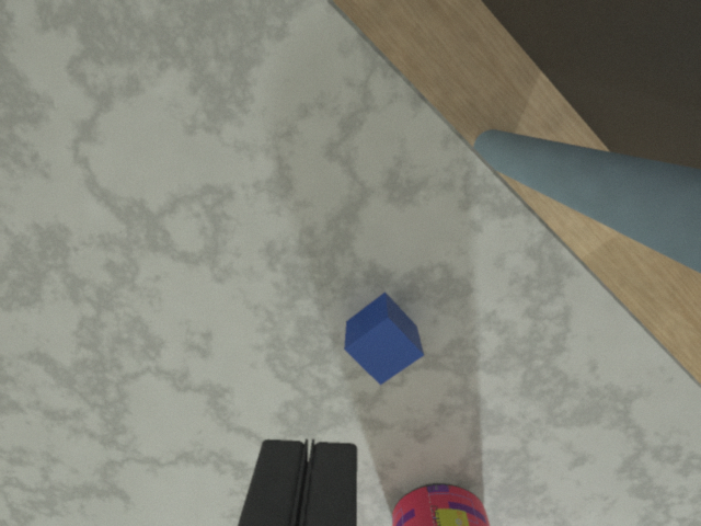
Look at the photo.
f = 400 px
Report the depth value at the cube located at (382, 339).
roughly 0.205m
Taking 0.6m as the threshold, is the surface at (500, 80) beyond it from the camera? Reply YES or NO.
YES
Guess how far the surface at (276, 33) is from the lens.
roughly 0.182m
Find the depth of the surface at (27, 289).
roughly 0.234m
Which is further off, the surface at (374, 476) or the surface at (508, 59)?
the surface at (508, 59)
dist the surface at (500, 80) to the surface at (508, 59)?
roughly 0.048m
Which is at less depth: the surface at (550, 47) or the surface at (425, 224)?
the surface at (425, 224)
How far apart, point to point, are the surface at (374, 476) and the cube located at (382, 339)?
roughly 0.131m
